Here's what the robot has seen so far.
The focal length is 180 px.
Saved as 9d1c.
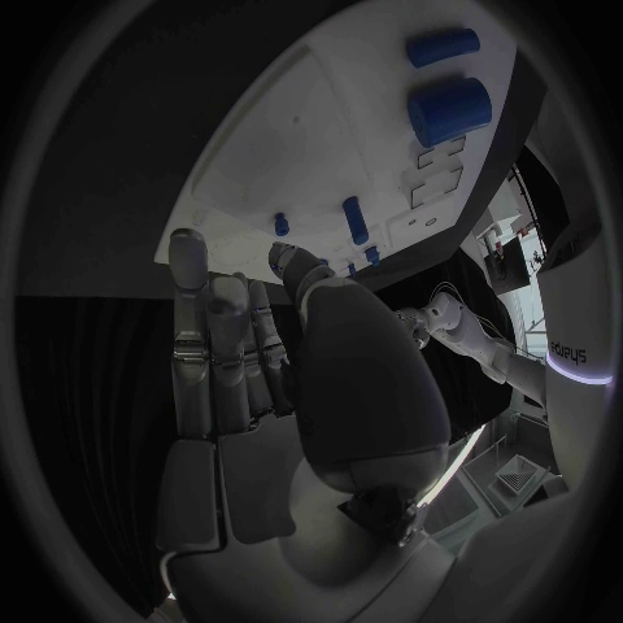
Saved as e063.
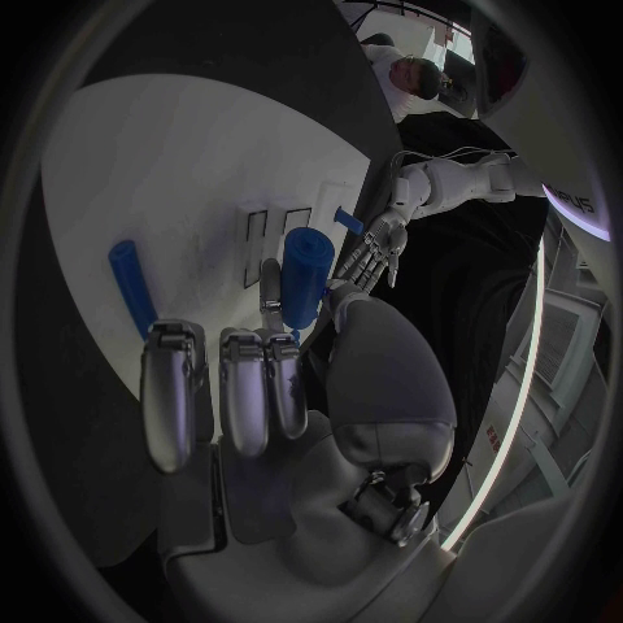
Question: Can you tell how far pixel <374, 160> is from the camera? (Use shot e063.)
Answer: 28.6 centimetres

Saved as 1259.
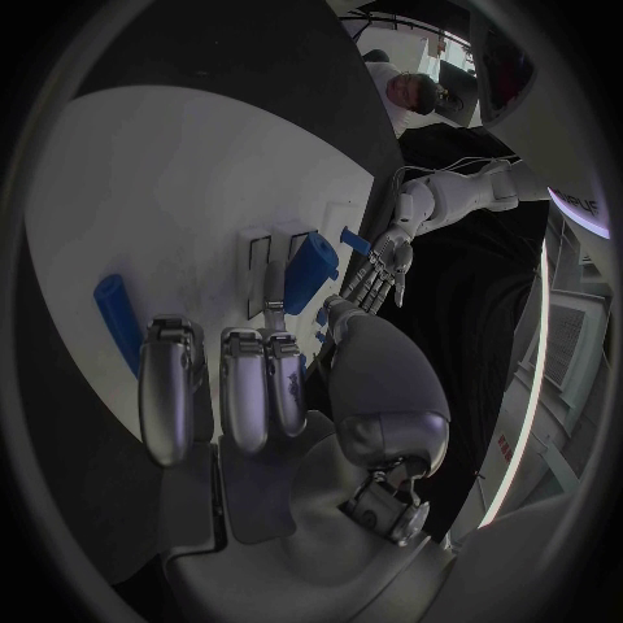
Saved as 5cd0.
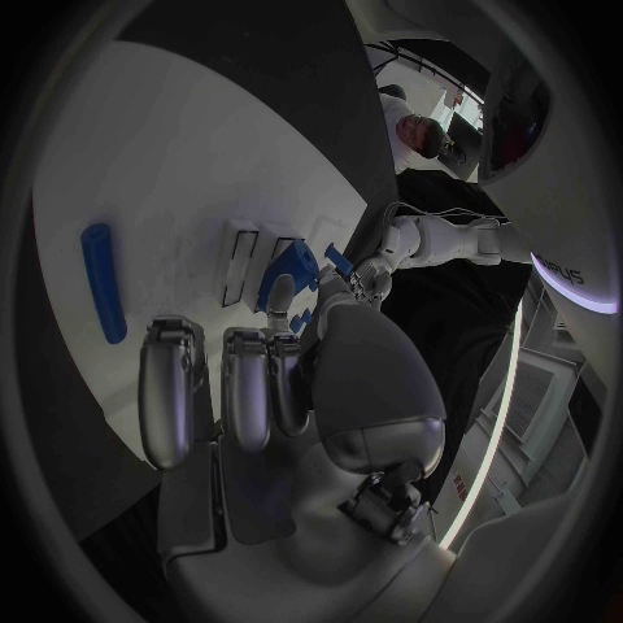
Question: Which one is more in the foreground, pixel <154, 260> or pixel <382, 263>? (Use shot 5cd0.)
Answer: pixel <154, 260>

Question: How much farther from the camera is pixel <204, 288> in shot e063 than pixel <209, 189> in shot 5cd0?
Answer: 3.8 centimetres

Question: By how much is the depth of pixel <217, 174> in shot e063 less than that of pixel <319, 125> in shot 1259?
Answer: 3.2 centimetres

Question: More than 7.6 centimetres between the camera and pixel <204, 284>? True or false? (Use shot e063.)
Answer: true

